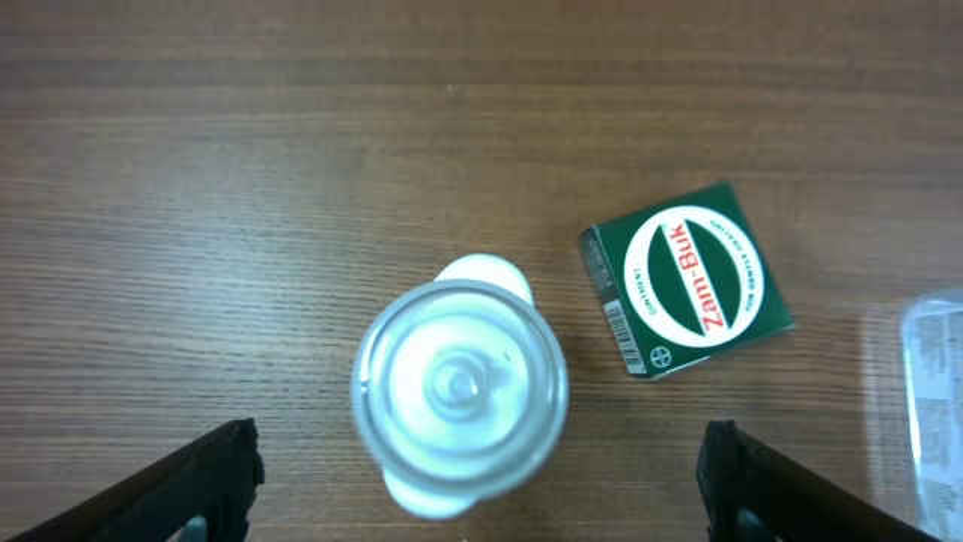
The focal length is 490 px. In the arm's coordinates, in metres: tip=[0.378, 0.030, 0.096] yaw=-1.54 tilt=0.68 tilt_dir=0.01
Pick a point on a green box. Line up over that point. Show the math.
Green box: at (689, 295)
Spot straight below the gripper: (477, 442)
Offset right in the picture ≈ 0.083 m
Offset up in the picture ≈ 0.046 m
Picture right, in the arm's axes = (cos(yaw), sin(yaw)) = (cos(-1.54), sin(-1.54)) = (0.031, -1.000)
Picture up, in the arm's axes = (-sin(yaw), cos(yaw)) = (1.000, 0.031)
Move = offset right × picture right + offset up × picture up = 0.083 × (0.031, -1.000) + 0.046 × (1.000, 0.031) = (0.049, -0.082) m
New position = tip + move = (0.378, 0.030) + (0.049, -0.082) = (0.427, -0.052) m
Length of the move = √(0.049² + (-0.082)²) = 0.096 m
Lined up before moving (within 0.02 m)? 0.096 ≥ 0.02, so no
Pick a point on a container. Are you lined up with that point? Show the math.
Container: at (440, 443)
Spot straight below the gripper: (477, 442)
Offset right in the picture ≈ -0.007 m
Offset up in the picture ≈ -0.001 m
Picture right, in the arm's axes = (cos(yaw), sin(yaw)) = (cos(-1.54), sin(-1.54)) = (0.031, -1.000)
Picture up, in the arm's axes = (-sin(yaw), cos(yaw)) = (1.000, 0.031)
Move = offset right × picture right + offset up × picture up = -0.007 × (0.031, -1.000) + (-0.001) × (1.000, 0.031) = (-0.001, 0.007) m
New position = tip + move = (0.378, 0.030) + (-0.001, 0.007) = (0.377, 0.037) m
Length of the move = √((-0.001)² + 0.007²) = 0.007 m
Lined up (within 0.02 m)? 0.007 < 0.02, so yes
